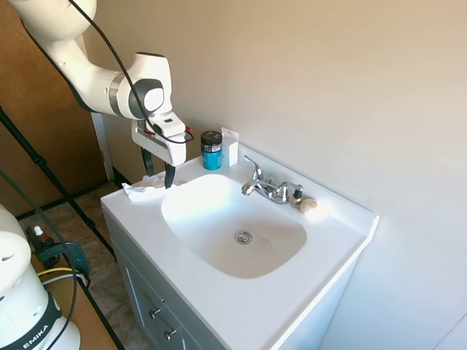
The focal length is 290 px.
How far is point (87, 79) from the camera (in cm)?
59.4
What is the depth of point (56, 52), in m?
0.505
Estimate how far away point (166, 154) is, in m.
0.727
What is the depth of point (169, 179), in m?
0.787
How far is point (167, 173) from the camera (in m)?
0.769
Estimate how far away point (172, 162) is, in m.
0.717
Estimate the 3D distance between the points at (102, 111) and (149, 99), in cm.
10.9
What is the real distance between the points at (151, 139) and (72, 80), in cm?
23.0
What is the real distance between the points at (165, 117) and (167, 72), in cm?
10.3
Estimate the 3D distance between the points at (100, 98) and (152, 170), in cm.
29.9
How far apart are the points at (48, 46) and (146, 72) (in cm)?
18.1
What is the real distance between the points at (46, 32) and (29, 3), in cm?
5.4
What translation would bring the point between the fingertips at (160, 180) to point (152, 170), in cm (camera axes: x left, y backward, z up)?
2.6, -1.8, 2.8
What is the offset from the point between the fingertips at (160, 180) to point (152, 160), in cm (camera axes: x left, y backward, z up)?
2.2, -0.2, 5.7
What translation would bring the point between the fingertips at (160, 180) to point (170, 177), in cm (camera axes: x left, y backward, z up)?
-4.1, 5.0, 0.9
